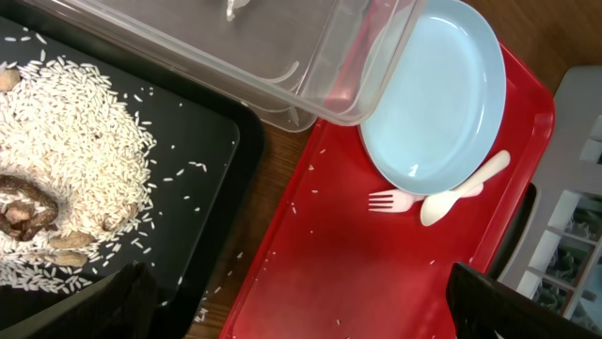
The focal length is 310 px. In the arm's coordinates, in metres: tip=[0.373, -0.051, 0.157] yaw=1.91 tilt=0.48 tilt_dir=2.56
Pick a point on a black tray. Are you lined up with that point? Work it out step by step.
Black tray: pixel (208, 161)
Spot straight below the gripper: (221, 178)
Offset right in the picture ≈ -0.010 m
Offset up in the picture ≈ 0.014 m
Picture right, in the arm's axes = (cos(yaw), sin(yaw)) = (cos(1.91), sin(1.91)) = (-0.333, 0.943)
Picture up, in the arm's axes = (-sin(yaw), cos(yaw)) = (-0.943, -0.333)
Move = offset right * picture right + offset up * picture up = -0.010 * (-0.333, 0.943) + 0.014 * (-0.943, -0.333) = (-0.010, -0.014) m
New position = tip + move = (0.373, -0.051) + (-0.010, -0.014) = (0.363, -0.065) m
Length of the move = sqrt((-0.010)^2 + (-0.014)^2) = 0.017 m
Lined up (within 0.02 m)? 0.017 < 0.02, so yes
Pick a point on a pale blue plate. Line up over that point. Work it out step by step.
Pale blue plate: pixel (442, 104)
Spot straight below the gripper: (221, 178)
Offset right in the picture ≈ 0.229 m
Offset up in the picture ≈ 0.065 m
Picture right, in the arm's axes = (cos(yaw), sin(yaw)) = (cos(1.91), sin(1.91)) = (-0.333, 0.943)
Picture up, in the arm's axes = (-sin(yaw), cos(yaw)) = (-0.943, -0.333)
Move = offset right * picture right + offset up * picture up = 0.229 * (-0.333, 0.943) + 0.065 * (-0.943, -0.333) = (-0.138, 0.194) m
New position = tip + move = (0.373, -0.051) + (-0.138, 0.194) = (0.235, 0.143) m
Length of the move = sqrt((-0.138)^2 + 0.194^2) = 0.238 m
Lined up before the move (within 0.02 m)? 0.238 >= 0.02, so no
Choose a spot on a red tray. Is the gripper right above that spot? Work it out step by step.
Red tray: pixel (377, 273)
Spot straight below the gripper: (221, 178)
Offset right in the picture ≈ 0.162 m
Offset up in the picture ≈ -0.118 m
Picture right, in the arm's axes = (cos(yaw), sin(yaw)) = (cos(1.91), sin(1.91)) = (-0.333, 0.943)
Picture up, in the arm's axes = (-sin(yaw), cos(yaw)) = (-0.943, -0.333)
Move = offset right * picture right + offset up * picture up = 0.162 * (-0.333, 0.943) + (-0.118) * (-0.943, -0.333) = (0.057, 0.192) m
New position = tip + move = (0.373, -0.051) + (0.057, 0.192) = (0.430, 0.141) m
Length of the move = sqrt(0.057^2 + 0.192^2) = 0.200 m
Lined up (within 0.02 m)? 0.200 >= 0.02, so no
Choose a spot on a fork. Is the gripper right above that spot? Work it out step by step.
Fork: pixel (388, 200)
Spot straight below the gripper: (221, 178)
Offset right in the picture ≈ 0.165 m
Offset up in the picture ≈ -0.033 m
Picture right, in the arm's axes = (cos(yaw), sin(yaw)) = (cos(1.91), sin(1.91)) = (-0.333, 0.943)
Picture up, in the arm's axes = (-sin(yaw), cos(yaw)) = (-0.943, -0.333)
Move = offset right * picture right + offset up * picture up = 0.165 * (-0.333, 0.943) + (-0.033) * (-0.943, -0.333) = (-0.024, 0.167) m
New position = tip + move = (0.373, -0.051) + (-0.024, 0.167) = (0.349, 0.116) m
Length of the move = sqrt((-0.024)^2 + 0.167^2) = 0.169 m
Lined up (within 0.02 m)? 0.169 >= 0.02, so no
